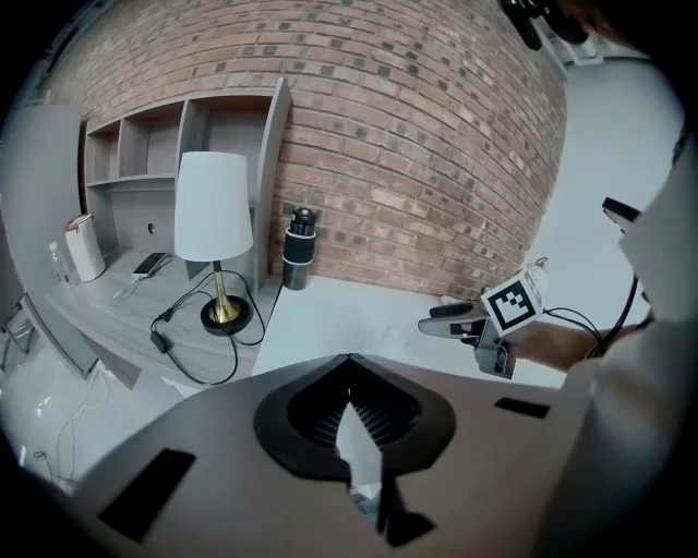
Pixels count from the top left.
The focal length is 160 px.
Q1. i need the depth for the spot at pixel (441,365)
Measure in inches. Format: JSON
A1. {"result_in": 15.6}

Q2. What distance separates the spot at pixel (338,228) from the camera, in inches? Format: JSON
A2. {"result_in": 22.1}

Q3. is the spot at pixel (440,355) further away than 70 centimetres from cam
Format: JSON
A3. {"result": false}

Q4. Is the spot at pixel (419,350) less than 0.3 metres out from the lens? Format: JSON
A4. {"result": false}

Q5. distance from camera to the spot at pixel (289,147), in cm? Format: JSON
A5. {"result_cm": 41.0}

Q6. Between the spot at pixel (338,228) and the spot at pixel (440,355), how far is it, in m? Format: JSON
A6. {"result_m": 0.529}

